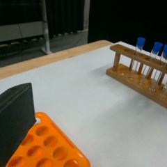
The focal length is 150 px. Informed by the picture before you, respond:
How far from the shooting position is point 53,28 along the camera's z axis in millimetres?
2329

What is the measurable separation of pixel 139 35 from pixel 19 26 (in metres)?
1.217

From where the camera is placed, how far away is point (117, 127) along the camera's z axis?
0.927 feet

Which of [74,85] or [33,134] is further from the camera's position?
[74,85]

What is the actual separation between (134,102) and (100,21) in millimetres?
1252

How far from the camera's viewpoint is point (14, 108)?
2.83 inches

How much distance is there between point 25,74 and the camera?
416 mm

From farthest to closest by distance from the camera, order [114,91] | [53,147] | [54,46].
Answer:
[54,46]
[114,91]
[53,147]

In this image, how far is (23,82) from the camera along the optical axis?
388mm

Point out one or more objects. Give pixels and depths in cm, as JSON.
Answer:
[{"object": "wooden rack", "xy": [158, 95], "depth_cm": 34.5}]

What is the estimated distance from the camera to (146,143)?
25.7cm

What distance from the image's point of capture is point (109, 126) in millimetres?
284

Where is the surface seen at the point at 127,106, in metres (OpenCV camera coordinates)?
(0.099, 0.050, 0.332)

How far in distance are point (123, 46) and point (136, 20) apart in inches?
33.81

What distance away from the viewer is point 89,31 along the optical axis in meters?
1.609

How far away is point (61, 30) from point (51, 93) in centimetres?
226.7

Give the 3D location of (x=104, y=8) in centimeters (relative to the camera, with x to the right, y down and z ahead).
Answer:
(18.9, -66.8, 132.5)

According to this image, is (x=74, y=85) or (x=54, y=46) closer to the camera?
(x=74, y=85)
